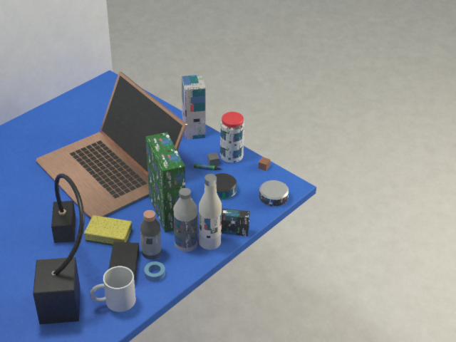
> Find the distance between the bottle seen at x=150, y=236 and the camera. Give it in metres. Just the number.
2.0
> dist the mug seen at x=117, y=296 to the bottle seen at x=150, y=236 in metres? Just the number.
0.2
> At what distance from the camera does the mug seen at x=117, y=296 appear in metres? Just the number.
1.8
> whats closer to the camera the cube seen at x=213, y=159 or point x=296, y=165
cube seen at x=213, y=159
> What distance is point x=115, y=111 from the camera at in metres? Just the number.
2.4
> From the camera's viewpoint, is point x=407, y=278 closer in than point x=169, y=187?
no
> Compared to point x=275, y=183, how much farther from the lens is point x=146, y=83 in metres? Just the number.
2.0
